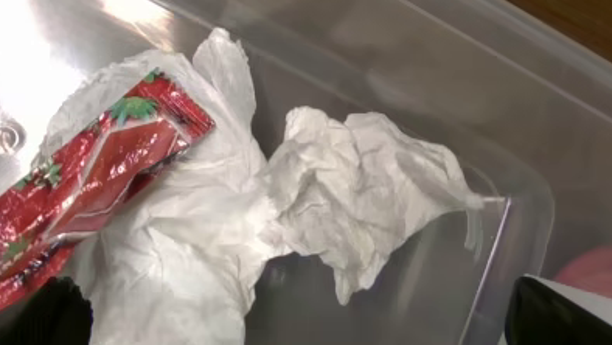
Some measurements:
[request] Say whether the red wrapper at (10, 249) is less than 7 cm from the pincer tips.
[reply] No
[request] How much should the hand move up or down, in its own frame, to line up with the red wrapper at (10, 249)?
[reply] Down by 3.2 cm
